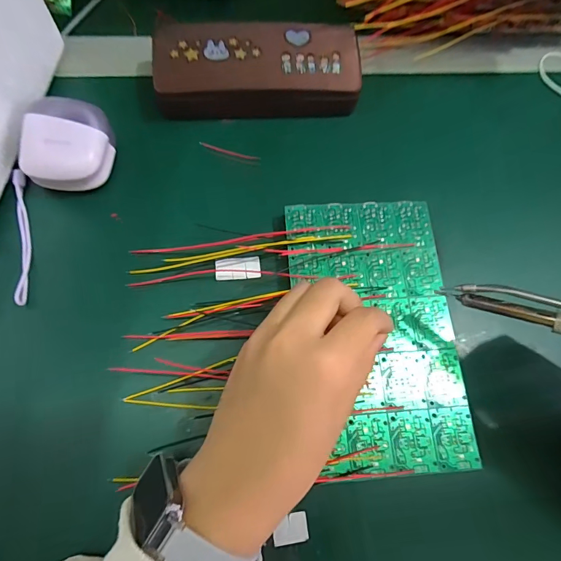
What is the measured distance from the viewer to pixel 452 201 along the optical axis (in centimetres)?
35.5

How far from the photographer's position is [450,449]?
8.82 inches

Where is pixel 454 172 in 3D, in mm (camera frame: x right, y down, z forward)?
(159, -99, 347)

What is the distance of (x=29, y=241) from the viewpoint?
0.260 meters

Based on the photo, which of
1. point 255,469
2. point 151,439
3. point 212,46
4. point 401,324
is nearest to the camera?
point 255,469

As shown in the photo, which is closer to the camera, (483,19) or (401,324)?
(401,324)

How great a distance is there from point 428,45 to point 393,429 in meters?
0.316

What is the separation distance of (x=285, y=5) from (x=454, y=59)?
0.507 feet

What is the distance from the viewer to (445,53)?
1.086 ft

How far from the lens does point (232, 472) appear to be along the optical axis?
0.568ft

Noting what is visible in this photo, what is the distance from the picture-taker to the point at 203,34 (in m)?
0.276

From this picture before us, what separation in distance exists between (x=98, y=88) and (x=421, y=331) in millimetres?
303

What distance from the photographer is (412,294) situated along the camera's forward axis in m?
0.252

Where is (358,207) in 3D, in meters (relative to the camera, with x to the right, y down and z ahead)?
(0.056, -0.052, 0.270)

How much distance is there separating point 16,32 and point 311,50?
199 millimetres

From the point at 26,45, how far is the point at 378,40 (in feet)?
0.898

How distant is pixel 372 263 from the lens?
258 millimetres

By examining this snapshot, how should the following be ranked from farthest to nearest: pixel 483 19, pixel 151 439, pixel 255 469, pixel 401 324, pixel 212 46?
pixel 483 19 → pixel 212 46 → pixel 401 324 → pixel 151 439 → pixel 255 469

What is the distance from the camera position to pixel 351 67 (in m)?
0.285

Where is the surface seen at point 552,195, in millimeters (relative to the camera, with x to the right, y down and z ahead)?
(241, -75, 336)

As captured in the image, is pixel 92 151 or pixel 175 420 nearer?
pixel 175 420

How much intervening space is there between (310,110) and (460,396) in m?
0.230

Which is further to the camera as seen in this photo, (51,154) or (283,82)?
(283,82)
